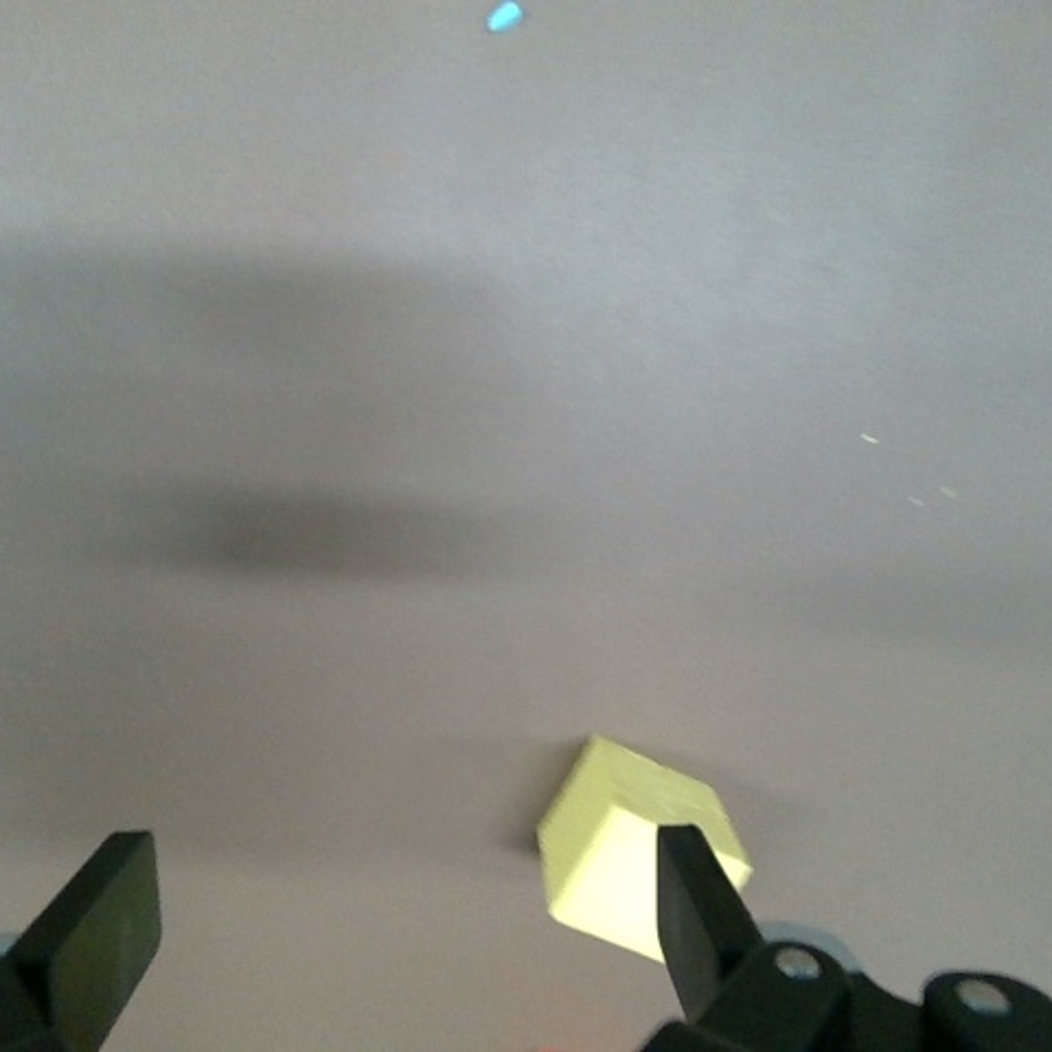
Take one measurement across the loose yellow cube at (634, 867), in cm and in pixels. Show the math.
True span ≈ 8.1 cm
Edge pixels: (599, 940), (681, 775)
Span in pixels = sqrt((681 - 599)^2 + (940 - 775)^2) = 184 px
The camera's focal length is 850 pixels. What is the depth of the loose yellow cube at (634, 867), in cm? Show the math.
Depth = focal length * true span / span in pixels = 850 * 8.1 / 184 = 37.4 cm
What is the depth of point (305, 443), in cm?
35.5
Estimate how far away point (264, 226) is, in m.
0.330
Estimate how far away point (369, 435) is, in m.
0.353
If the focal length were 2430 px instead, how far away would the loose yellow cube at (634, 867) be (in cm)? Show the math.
Depth = focal length * true span / span in pixels = 2430 * 8.1 / 184 = 107.0 cm
